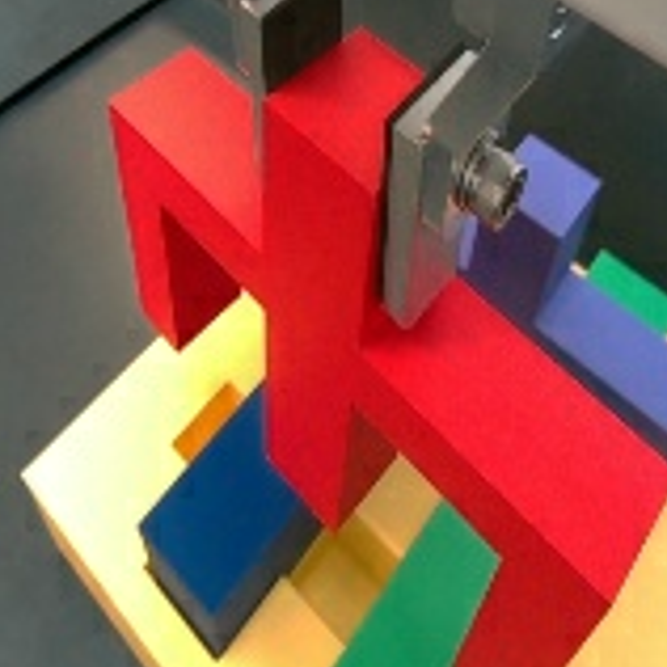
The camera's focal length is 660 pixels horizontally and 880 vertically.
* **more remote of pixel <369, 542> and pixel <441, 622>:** Pixel <369, 542>.
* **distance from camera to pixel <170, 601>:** 23.3cm.
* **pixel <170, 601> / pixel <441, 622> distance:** 9.6cm.
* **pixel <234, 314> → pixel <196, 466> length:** 8.1cm.
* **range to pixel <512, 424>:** 13.7cm.
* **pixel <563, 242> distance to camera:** 22.8cm.
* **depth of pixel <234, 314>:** 29.9cm.
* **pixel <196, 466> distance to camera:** 23.0cm.
